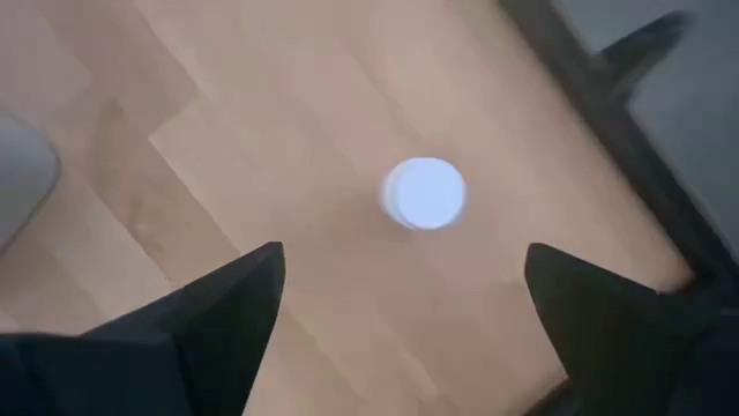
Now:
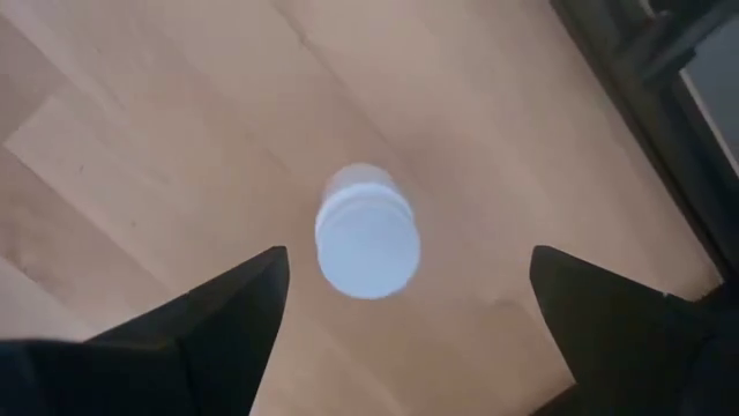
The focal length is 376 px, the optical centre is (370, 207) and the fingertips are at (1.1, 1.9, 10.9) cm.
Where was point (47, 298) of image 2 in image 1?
[148, 263]
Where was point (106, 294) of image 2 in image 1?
[194, 260]
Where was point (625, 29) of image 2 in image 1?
[588, 75]
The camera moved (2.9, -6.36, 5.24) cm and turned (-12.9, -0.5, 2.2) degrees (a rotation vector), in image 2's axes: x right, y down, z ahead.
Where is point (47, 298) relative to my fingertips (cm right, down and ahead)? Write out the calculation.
In image 1: (148, 263)
Lens distortion: small
Without the rotation = (148, 263) rotated by (12.9, 0.5, -2.2) degrees = (155, 186)
Shift in y = 186 - 298 = -112 px
Pixels from centre = 186 - 207 = -21 px
Depth = (focal length × move down - pixels from centre × move ahead) / shift = (376 × (-6.36) - (-21) × 5.24) / (-112) = (-2391.36 - (-110.04)) / (-112) = -2281.32 / (-112) = 20.4 cm
Right of the camera ≈ -17.8 cm
Down from the camera ≈ 5.0 cm
From the fingertips = (right, down, depth) - fingertips = (-17.8, 5.0, 20.4) - (1.1, 1.9, 10.9) = (-18.9, 3.1, 9.5) cm
Between the fingers? no
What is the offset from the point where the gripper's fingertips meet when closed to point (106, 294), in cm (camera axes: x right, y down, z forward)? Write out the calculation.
In image 1: (194, 260)
Lens distortion: small
Without the rotation = (194, 260) rotated by (12.9, 0.5, -2.2) degrees = (200, 181)
Shift in y = 181 - 294 = -113 px
Pixels from centre = 181 - 207 = -26 px
Depth = (focal length × move down - pixels from centre × move ahead) / shift = (376 × (-6.36) - (-26) × 5.24) / (-113) = (-2391.36 - (-136.24)) / (-113) = -2255.12 / (-113) = 20.0 cm
Right of the camera = (x - centre x) × depth / focal length = (106 - 370) × 20.0 / 376 = -14.0 cm
Down from the camera = (y - centre y) × depth / focal length = (294 - 207) × 20.0 / 376 = 4.6 cm
From the fingertips = (right, down, depth) - fingertips = (-14.0, 4.6, 20.0) - (1.1, 1.9, 10.9) = (-15.1, 2.7, 9.1) cm
Between the fingers? no
